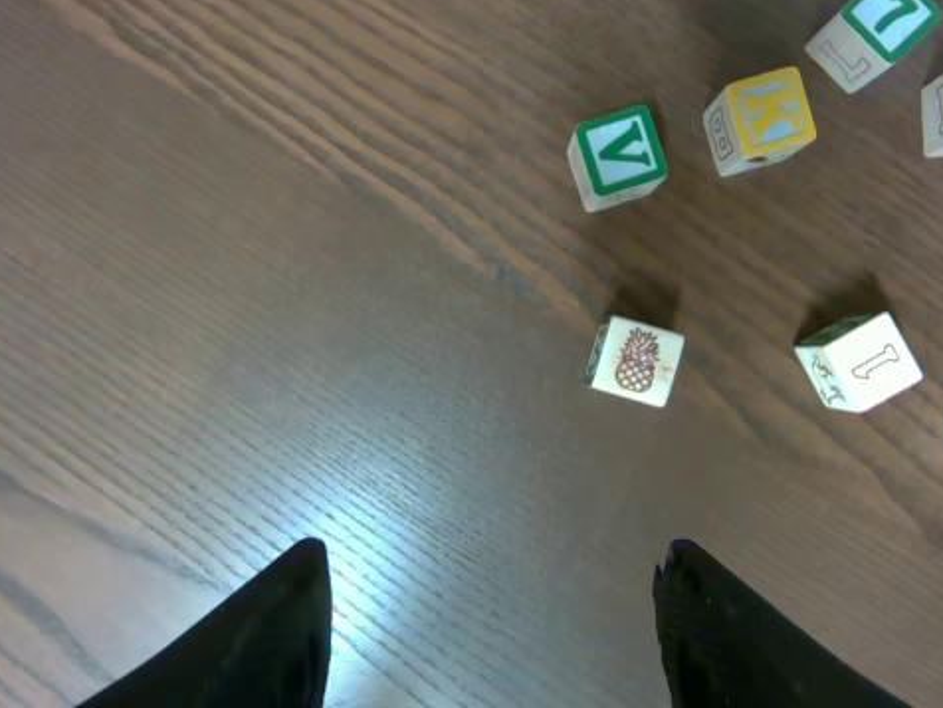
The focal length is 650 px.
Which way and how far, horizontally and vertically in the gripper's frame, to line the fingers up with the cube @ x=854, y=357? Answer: Right by 14.4 centimeters, then down by 4.0 centimeters
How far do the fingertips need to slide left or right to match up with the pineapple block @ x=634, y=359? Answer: Right by 5.8 centimeters
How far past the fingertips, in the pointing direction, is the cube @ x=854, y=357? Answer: 15.3 centimeters
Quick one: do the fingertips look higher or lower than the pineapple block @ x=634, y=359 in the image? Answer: Lower
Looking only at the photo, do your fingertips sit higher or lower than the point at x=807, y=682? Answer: Higher
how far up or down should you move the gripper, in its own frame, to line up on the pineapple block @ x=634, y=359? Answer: Down by 4.1 centimeters
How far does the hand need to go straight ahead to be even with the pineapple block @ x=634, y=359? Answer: 15.4 centimeters
